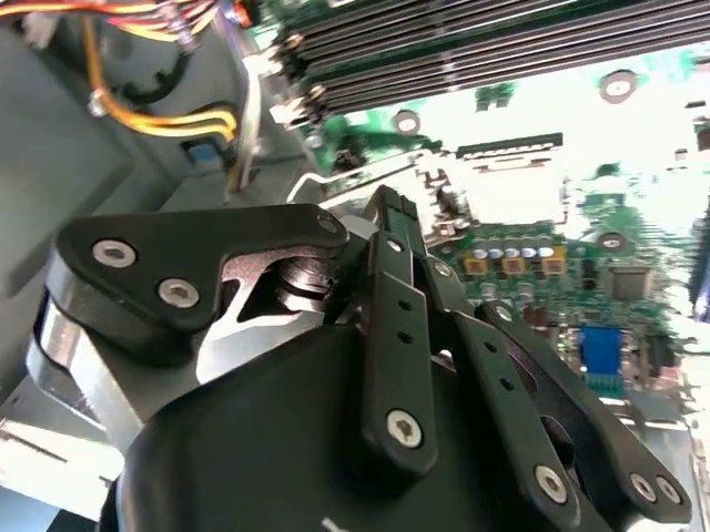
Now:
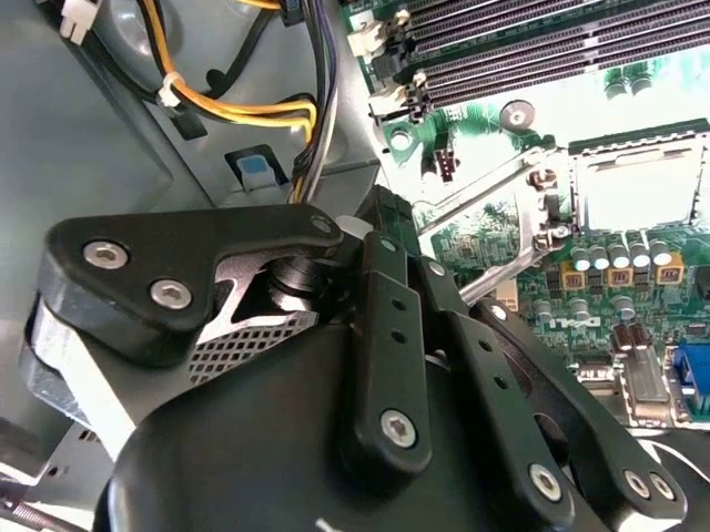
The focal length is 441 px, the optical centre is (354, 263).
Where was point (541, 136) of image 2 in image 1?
[433, 141]
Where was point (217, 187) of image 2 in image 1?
[177, 171]
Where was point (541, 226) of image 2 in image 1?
[438, 217]
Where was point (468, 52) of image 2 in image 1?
[356, 69]
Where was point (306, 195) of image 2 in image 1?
[240, 183]
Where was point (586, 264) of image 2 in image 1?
[483, 253]
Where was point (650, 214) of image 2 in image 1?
[528, 212]
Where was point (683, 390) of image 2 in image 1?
[581, 368]
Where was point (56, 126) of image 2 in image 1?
[23, 121]
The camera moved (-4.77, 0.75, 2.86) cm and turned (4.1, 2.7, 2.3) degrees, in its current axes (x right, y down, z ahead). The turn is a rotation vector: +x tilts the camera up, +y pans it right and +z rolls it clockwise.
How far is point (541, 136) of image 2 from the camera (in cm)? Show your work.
Match in image 1: (433, 141)
Lens distortion: small
Corrected for the turn = (433, 141) rotated by (-4.1, -2.7, -2.3) degrees = (406, 173)
Parallax in x = 406 − 541 = -135 px
Pixels from centre = 406 − 354 = 52 px
Depth = (focal length × move right − pixels from centre × move ahead) ÷ parallax = (441 × (-4.77) − 52 × 2.86) ÷ (-135) = (-2103.57 − 148.72) ÷ (-135) = -2252.29 ÷ (-135) = 16.7 cm
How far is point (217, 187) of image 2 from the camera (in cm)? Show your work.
Match in image 1: (177, 171)
Lens distortion: small
Corrected for the turn = (177, 171) rotated by (-4.1, -2.7, -2.3) degrees = (152, 210)
Parallax in x = 152 − 217 = -65 px
Pixels from centre = 152 − 354 = -202 px
Depth = (focal length × move right − pixels from centre × move ahead) ÷ parallax = (441 × (-4.77) − (-202) × 2.86) ÷ (-65) = (-2103.57 − (-577.72)) ÷ (-65) = -1525.85 ÷ (-65) = 23.5 cm
